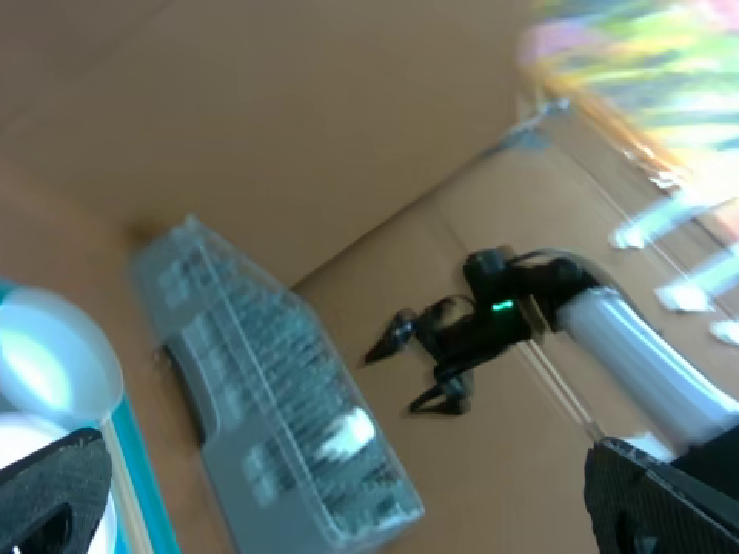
| the surface at (550,427) distance to camera | 93.9 cm |
| the surface at (519,45) camera depth | 89.4 cm |
| depth at the surface at (176,186) | 74.5 cm |
